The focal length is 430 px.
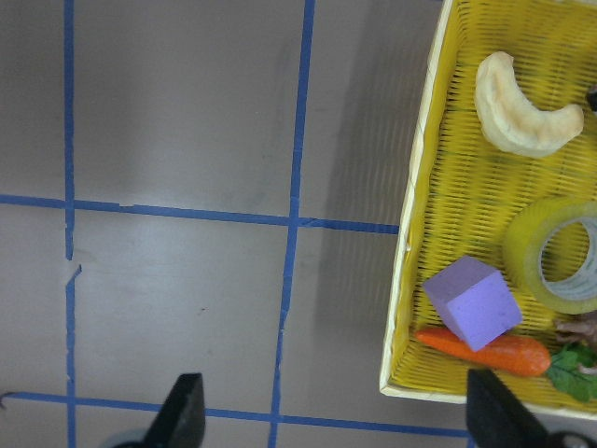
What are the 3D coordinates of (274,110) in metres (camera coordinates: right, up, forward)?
(-0.027, 0.117, 0.449)

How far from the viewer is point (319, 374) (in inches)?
19.81

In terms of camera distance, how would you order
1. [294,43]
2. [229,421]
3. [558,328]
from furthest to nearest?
[229,421], [558,328], [294,43]

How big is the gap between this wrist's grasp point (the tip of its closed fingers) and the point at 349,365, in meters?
0.36

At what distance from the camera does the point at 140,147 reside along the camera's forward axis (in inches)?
18.01

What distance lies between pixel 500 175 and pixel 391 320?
19.3cm

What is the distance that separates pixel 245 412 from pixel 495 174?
1.278 ft

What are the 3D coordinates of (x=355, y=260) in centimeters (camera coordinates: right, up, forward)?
(6.1, -4.1, 47.8)

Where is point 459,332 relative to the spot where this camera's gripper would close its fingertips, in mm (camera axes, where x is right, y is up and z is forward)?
(144, -49, 265)

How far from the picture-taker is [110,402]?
20.30 inches

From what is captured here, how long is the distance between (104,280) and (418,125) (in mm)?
372

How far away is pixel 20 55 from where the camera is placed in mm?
441

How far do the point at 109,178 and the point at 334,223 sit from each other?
0.25 metres

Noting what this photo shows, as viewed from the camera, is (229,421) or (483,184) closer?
(483,184)

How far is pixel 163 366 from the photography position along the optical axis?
506 millimetres

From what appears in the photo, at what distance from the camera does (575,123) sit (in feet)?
1.37

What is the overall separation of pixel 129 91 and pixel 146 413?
1.209 ft

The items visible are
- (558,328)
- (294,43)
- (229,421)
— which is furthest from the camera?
(229,421)

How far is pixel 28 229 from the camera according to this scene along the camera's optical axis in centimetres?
47.7

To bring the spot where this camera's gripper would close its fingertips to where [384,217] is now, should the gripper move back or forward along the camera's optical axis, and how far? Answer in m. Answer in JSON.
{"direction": "forward", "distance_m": 0.308}

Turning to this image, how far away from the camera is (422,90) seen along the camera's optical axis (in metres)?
0.44

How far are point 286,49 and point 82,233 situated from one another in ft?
0.97

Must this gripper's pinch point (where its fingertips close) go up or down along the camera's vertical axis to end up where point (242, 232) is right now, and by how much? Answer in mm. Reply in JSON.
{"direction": "up", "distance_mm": 48}

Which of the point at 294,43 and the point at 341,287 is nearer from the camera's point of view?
the point at 294,43

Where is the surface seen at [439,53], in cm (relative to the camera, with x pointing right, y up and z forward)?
(12.1, 14.9, 37.8)

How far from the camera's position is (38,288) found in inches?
19.33
